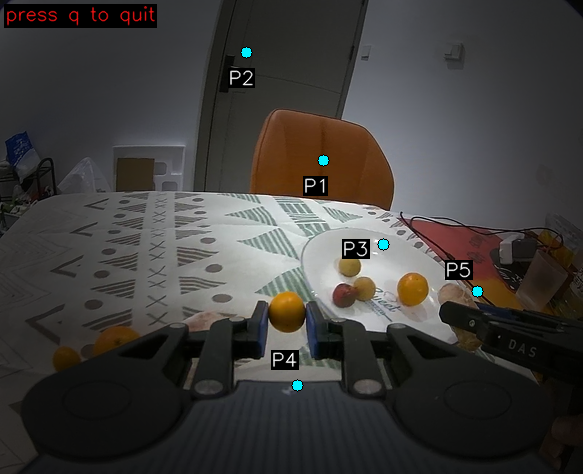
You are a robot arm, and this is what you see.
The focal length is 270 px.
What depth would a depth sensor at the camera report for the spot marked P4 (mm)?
60 millimeters
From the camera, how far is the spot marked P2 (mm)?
1252 millimeters
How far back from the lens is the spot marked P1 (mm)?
776 millimeters
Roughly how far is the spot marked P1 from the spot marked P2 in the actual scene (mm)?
1026 millimeters
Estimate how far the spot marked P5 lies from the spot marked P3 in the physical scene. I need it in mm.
195 millimeters
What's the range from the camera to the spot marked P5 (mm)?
358 millimeters
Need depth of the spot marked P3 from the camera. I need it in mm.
353 millimeters
